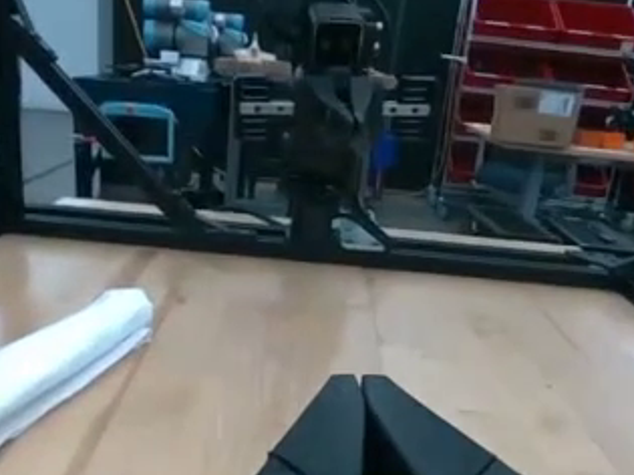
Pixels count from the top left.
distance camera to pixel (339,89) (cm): 58
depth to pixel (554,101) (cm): 256
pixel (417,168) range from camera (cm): 353
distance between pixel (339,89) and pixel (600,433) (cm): 35
